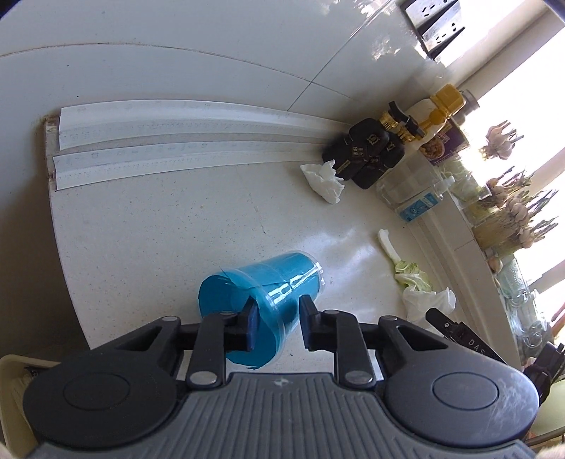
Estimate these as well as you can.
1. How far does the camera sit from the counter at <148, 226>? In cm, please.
17.9 centimetres.
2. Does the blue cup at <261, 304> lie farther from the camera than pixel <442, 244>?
no
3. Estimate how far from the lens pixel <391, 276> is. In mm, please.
About 346 millimetres from the camera.
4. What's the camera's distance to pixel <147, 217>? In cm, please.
Roughly 18.1 centimetres.
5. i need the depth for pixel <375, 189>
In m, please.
Approximately 0.462 metres.
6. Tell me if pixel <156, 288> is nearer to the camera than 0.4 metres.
yes
